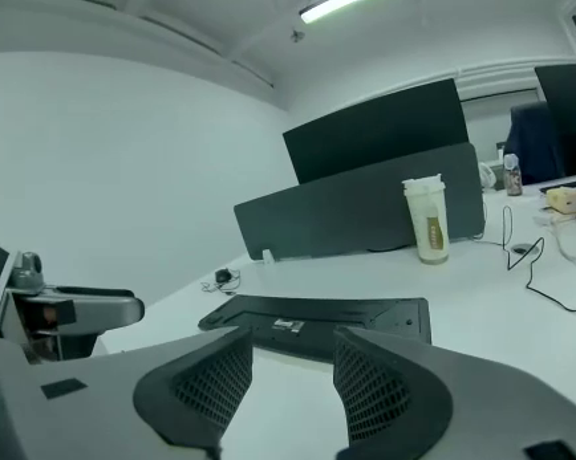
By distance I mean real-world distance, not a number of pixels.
distance the spot at pixel x=263, y=138 to the spot at pixel x=234, y=174: 3 ft
measured depth of the spot at pixel x=201, y=176: 5 ft
the spot at pixel x=263, y=138 observed depth: 8 ft
the spot at pixel x=473, y=230–the spot at pixel x=264, y=69 distance: 13 ft
